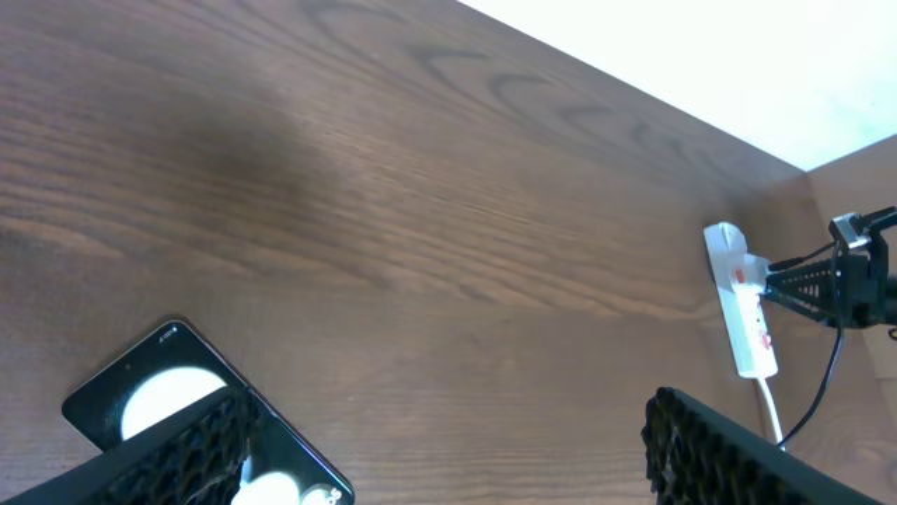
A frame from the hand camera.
sensor-to-phone distance (millimeters) ... 266
the phone lateral offset from jaws (millimeters) ... 164 to the left
